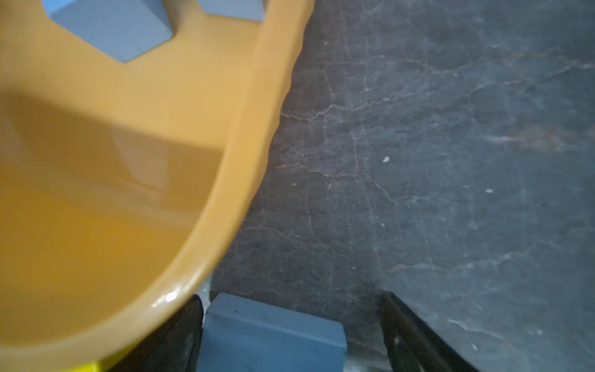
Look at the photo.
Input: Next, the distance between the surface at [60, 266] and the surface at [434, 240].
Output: The distance is about 13.7 centimeters.
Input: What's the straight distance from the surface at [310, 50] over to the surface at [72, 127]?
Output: roughly 12.3 centimeters
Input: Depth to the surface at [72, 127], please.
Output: Its depth is about 10.3 centimeters.
